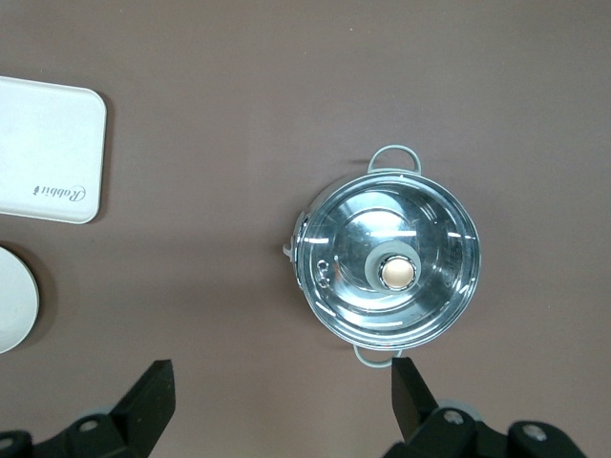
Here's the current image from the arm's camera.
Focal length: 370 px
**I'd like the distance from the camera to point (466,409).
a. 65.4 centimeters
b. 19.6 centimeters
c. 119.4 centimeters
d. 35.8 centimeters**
a

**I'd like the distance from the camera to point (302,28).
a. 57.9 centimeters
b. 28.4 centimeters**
a

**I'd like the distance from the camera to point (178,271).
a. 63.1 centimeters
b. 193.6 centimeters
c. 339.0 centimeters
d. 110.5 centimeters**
a

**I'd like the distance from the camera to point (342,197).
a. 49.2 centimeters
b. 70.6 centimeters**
a

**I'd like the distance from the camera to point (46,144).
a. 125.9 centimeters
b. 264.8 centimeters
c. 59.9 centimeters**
c

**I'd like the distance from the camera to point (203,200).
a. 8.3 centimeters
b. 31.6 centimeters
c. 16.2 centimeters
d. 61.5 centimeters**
d

